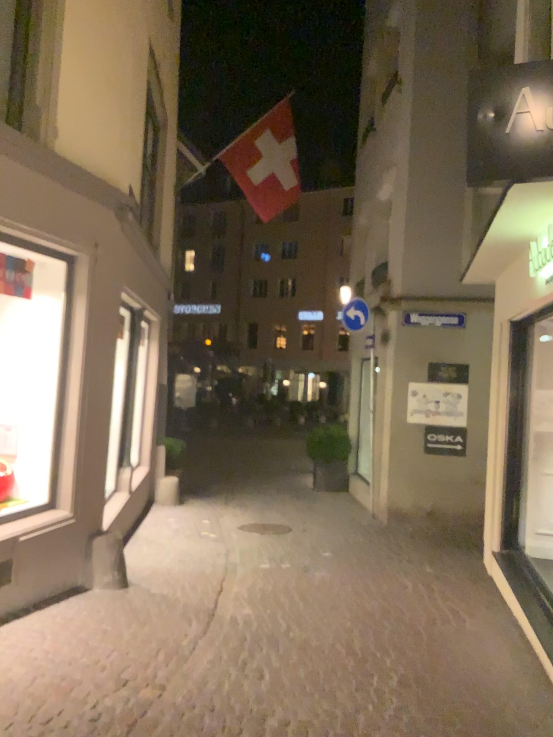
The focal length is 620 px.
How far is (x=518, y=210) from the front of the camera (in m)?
3.78

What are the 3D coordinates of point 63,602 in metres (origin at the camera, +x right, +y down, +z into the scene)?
(-1.60, 1.82, 4.69)

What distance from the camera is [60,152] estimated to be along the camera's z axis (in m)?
4.59

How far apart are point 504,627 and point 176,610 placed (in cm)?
247

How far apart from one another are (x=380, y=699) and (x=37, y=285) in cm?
358

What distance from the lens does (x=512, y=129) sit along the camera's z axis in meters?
1.91

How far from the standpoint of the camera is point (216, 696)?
11.3ft

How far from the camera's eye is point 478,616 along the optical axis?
4.83 m

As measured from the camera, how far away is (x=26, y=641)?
12.9 ft

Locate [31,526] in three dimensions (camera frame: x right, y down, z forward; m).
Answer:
(-1.76, 1.20, 4.49)

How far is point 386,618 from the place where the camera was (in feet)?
15.5

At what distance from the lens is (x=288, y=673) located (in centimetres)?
376

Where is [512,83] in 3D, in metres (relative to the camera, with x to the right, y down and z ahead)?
(0.73, -0.86, 1.92)

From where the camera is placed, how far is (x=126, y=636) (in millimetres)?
4203
